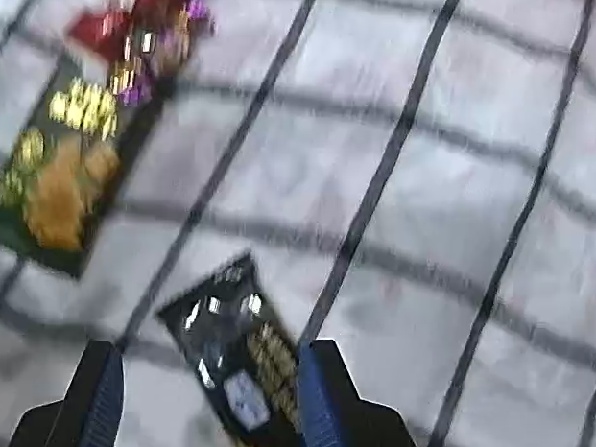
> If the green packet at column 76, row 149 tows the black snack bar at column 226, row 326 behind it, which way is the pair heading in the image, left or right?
left
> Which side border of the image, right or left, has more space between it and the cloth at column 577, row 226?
left
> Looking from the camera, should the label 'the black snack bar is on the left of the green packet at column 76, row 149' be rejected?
yes
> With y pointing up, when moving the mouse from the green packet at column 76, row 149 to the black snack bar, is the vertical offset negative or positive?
negative
